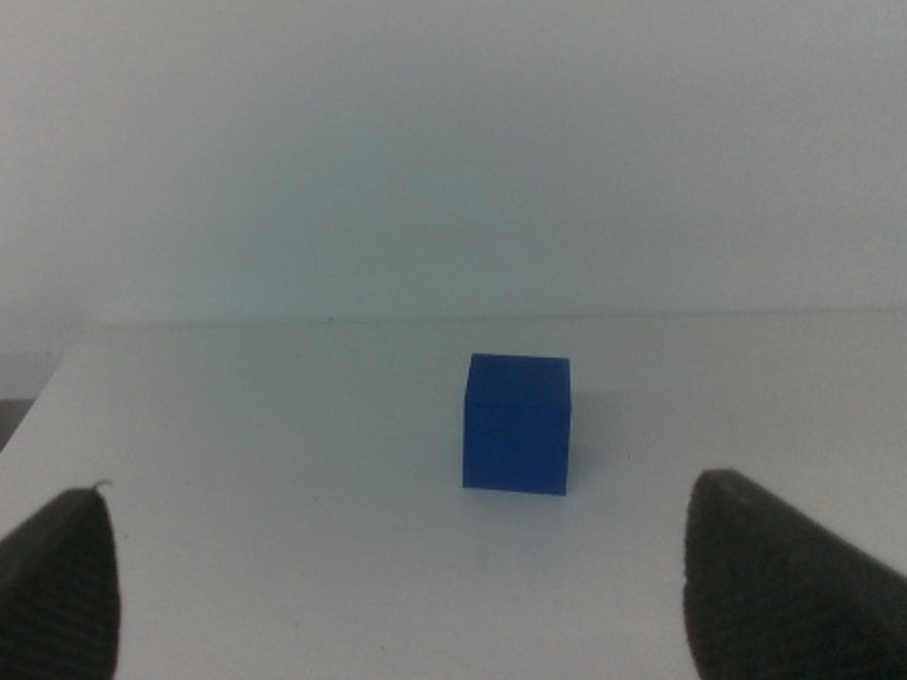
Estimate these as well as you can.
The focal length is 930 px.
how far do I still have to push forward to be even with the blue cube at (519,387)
Close to 30.9 cm.
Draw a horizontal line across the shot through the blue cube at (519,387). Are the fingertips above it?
No.
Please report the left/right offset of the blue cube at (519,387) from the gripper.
6.9 cm to the right or so.
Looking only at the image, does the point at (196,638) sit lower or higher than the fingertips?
The point at (196,638) is lower in the image.
